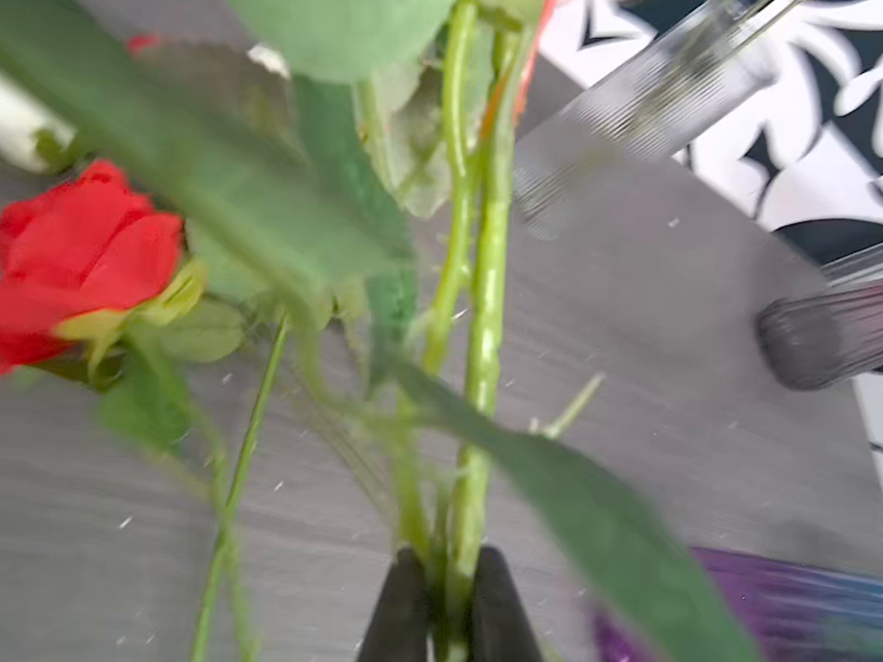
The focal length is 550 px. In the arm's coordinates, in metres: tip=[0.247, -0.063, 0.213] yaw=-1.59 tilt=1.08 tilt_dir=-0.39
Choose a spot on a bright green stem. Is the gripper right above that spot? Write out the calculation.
Bright green stem: at (227, 562)
Going straight down, the gripper lands at: (175, 592)
Offset right in the picture ~ 0.019 m
Offset up in the picture ~ 0.011 m
Picture right, in the arm's axes = (cos(yaw), sin(yaw)) = (cos(-1.59), sin(-1.59)) = (-0.019, -1.000)
Picture up, in the arm's axes = (-sin(yaw), cos(yaw)) = (1.000, -0.019)
Move = offset right * picture right + offset up * picture up = 0.019 * (-0.019, -1.000) + 0.011 * (1.000, -0.019) = (0.011, -0.019) m
New position = tip + move = (0.247, -0.063) + (0.011, -0.019) = (0.258, -0.082) m
Length of the move = sqrt(0.011**2 + (-0.019)**2) = 0.022 m
Lined up (within 0.02 m)? 0.022 >= 0.02, so no
